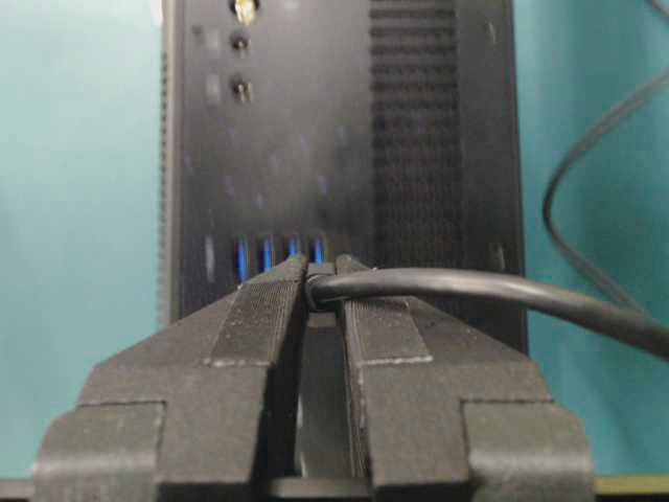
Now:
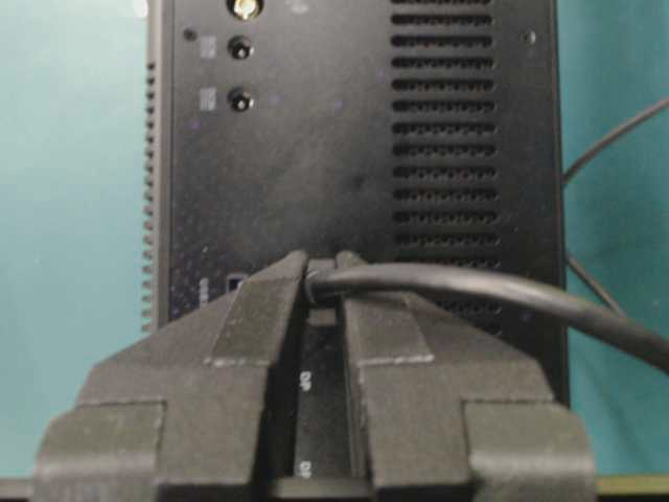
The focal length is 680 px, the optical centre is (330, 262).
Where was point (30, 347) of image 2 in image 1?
[54, 374]
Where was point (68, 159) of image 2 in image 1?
[92, 204]
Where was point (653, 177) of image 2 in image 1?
[625, 216]
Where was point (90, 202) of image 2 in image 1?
[111, 242]
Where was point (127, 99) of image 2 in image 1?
[145, 151]
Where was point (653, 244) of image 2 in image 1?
[627, 277]
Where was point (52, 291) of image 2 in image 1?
[75, 323]
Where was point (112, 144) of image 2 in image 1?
[132, 191]
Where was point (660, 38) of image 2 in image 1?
[626, 91]
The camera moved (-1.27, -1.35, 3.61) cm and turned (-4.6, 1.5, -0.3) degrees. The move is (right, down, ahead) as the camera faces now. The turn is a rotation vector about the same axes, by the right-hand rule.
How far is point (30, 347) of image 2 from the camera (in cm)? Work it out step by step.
In image 1: (54, 374)
Lens distortion: small
Corrected for the turn = (54, 374) rotated by (4.6, -1.5, 0.3) degrees = (35, 318)
Parallax in y = 318 - 347 = -29 px
Pixels from centre = 318 - 262 = 56 px
Depth = (focal length * move down - pixels from centre * move ahead) / parallax = (680 * (-1.35) - 56 * 3.61) / (-29) = (-918 - 202.16) / (-29) = -1120.16 / (-29) = 38.6 cm
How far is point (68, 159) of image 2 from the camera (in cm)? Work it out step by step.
In image 1: (92, 204)
Lens distortion: small
Corrected for the turn = (92, 204) rotated by (4.6, -1.5, 0.3) degrees = (70, 146)
Parallax in y = 146 - 159 = -13 px
Pixels from centre = 146 - 262 = -116 px
Depth = (focal length * move down - pixels from centre * move ahead) / parallax = (680 * (-1.35) - (-116) * 3.61) / (-13) = (-918 - (-418.76)) / (-13) = -499.24 / (-13) = 38.4 cm
